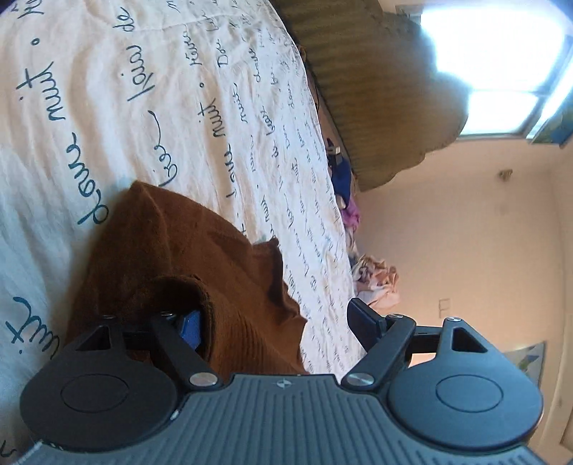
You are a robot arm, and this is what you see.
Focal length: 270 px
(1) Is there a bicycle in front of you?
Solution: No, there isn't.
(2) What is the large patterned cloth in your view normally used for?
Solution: It is normally used to cover a bed.
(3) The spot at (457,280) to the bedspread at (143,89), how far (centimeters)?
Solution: approx. 252.4 cm
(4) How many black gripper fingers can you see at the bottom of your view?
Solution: Two.
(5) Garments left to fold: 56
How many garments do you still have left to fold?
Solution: 56 garments.
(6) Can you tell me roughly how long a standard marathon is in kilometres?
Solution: About 42 kilometres.
